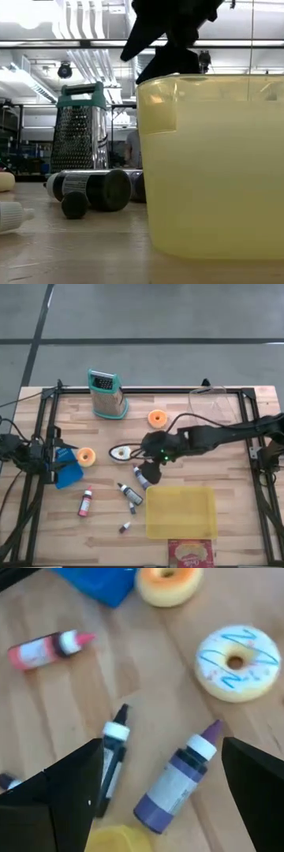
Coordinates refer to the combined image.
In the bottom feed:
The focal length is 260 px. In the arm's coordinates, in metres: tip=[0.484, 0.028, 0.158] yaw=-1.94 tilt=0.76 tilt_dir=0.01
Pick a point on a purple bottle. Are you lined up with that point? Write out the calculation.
Purple bottle: pixel (175, 781)
Spot straight below the gripper: (209, 779)
Offset right in the picture ≈ -0.027 m
Offset up in the picture ≈ -0.003 m
Picture right, in the arm's axes = (cos(yaw), sin(yaw)) = (cos(-1.94), sin(-1.94)) = (-0.361, -0.933)
Picture up, in the arm's axes = (-sin(yaw), cos(yaw)) = (0.933, -0.361)
Move = offset right * picture right + offset up * picture up = -0.027 * (-0.361, -0.933) + (-0.003) * (0.933, -0.361) = (0.007, 0.026) m
New position = tip + move = (0.484, 0.028) + (0.007, 0.026) = (0.491, 0.054) m
Distance to move = sqrt(0.007^2 + 0.026^2) = 0.027 m
Lined up (within 0.02 m)? 0.027 >= 0.02, so no
